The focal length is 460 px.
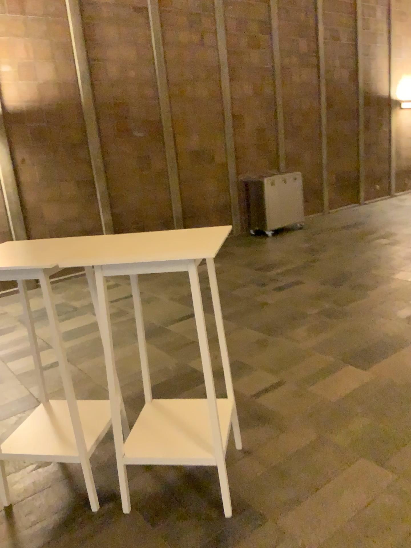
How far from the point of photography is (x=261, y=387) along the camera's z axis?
9.83 feet

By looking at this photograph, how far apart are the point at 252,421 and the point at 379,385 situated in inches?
34.1

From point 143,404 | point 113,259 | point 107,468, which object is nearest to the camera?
point 113,259

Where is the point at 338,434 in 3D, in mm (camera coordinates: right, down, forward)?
(702, 864, 2439)

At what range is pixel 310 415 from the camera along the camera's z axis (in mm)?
2637

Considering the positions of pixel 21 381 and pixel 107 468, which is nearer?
pixel 107 468

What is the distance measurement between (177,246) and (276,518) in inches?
48.0

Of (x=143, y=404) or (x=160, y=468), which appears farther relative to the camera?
(x=143, y=404)

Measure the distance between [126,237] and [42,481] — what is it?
132 cm

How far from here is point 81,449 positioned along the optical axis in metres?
2.03

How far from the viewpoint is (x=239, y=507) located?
202 cm

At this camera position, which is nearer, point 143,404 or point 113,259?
point 113,259

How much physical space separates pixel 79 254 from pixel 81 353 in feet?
6.73

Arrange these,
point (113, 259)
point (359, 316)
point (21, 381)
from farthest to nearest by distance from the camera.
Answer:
1. point (359, 316)
2. point (21, 381)
3. point (113, 259)

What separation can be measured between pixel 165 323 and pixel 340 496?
2.56 m

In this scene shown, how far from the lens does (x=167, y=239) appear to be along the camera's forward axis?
6.39 feet

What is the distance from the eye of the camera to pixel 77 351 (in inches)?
146

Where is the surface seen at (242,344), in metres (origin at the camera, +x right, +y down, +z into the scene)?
(0.29, 0.58, 3.69)

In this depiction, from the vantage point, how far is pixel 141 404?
9.29ft

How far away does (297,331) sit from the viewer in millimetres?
3822

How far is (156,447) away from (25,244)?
110cm

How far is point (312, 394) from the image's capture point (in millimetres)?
2857

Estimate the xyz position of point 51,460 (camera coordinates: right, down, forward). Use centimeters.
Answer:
(-74, 89, 218)
